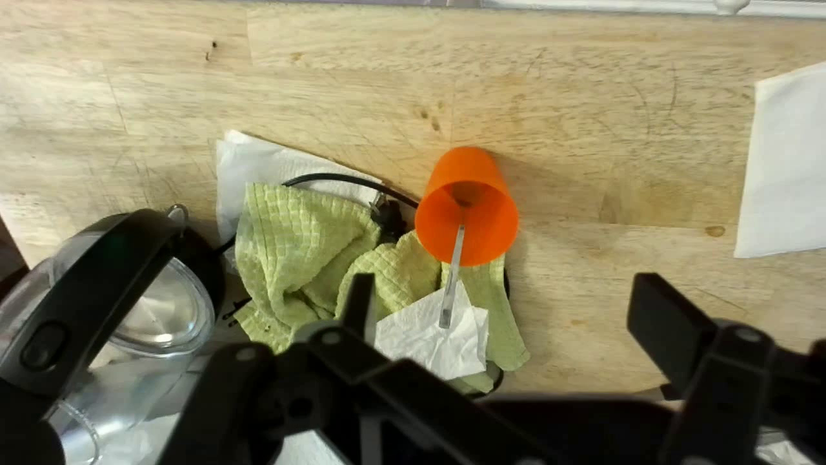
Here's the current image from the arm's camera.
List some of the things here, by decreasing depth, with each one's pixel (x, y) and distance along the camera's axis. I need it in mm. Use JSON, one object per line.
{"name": "glass kettle", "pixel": [136, 320], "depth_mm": 463}
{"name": "white paper napkin", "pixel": [413, 332], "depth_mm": 408}
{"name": "white paper napkin", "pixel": [783, 205], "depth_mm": 402}
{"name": "green cloth", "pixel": [299, 252], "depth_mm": 398}
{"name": "white paper napkin", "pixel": [242, 159], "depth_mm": 397}
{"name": "orange plastic cup", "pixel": [466, 185], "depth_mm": 365}

